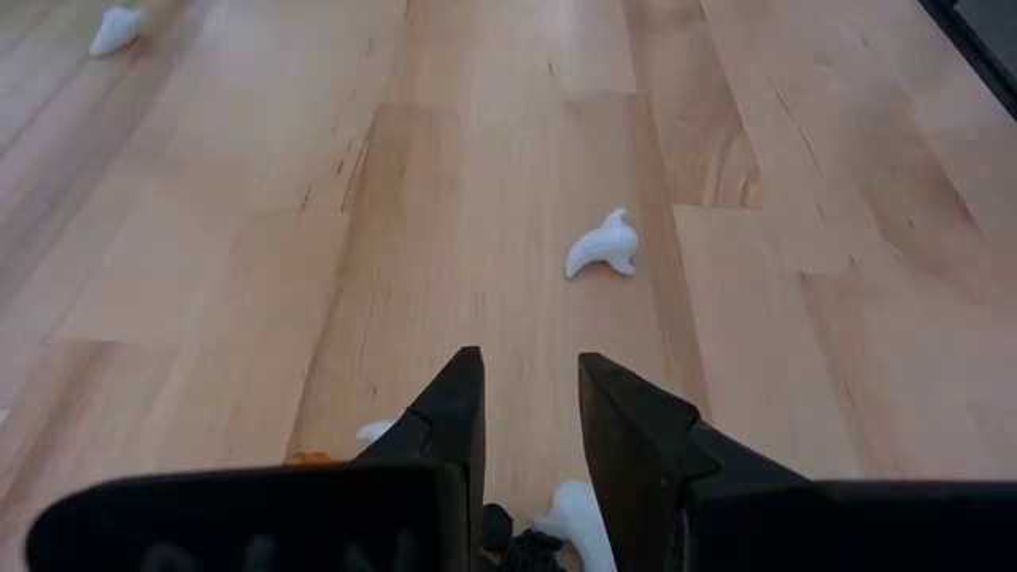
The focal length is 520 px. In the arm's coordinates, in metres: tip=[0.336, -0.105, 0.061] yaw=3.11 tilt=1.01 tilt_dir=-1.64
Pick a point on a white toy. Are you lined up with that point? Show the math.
White toy: at (609, 243)
Where the gripper would land if lowered vertically: (533, 478)
Offset right in the picture ≈ 0.031 m
Offset up in the picture ≈ 0.086 m
Picture right, in the arm's axes = (cos(yaw), sin(yaw)) = (cos(3.11), sin(3.11)) = (-1.000, 0.032)
Picture up, in the arm's axes = (-sin(yaw), cos(yaw)) = (-0.032, -1.000)
Move = offset right × picture right + offset up × picture up = 0.031 × (-1.000, 0.032) + 0.086 × (-0.032, -1.000) = (-0.034, -0.085) m
Target = tip + move = (0.336, -0.105) + (-0.034, -0.085) = (0.302, -0.190) m
Distance to move = √((-0.034)² + (-0.085)²) = 0.092 m
Lined up (within 0.02 m)? 0.092 ≥ 0.02, so no
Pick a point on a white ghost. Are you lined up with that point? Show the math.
White ghost: at (107, 38)
Where the gripper would land if lowered vertically: (533, 478)
Offset right in the picture ≈ -0.224 m
Offset up in the picture ≈ 0.223 m
Picture right, in the arm's axes = (cos(yaw), sin(yaw)) = (cos(3.11), sin(3.11)) = (-1.000, 0.032)
Picture up, in the arm's axes = (-sin(yaw), cos(yaw)) = (-0.032, -1.000)
Move = offset right × picture right + offset up × picture up = -0.224 × (-1.000, 0.032) + 0.223 × (-0.032, -1.000) = (0.217, -0.230) m
Target = tip + move = (0.336, -0.105) + (0.217, -0.230) = (0.553, -0.335) m
Distance to move = √(0.217² + (-0.230)²) = 0.316 m
Lined up (within 0.02 m)? 0.316 ≥ 0.02, so no
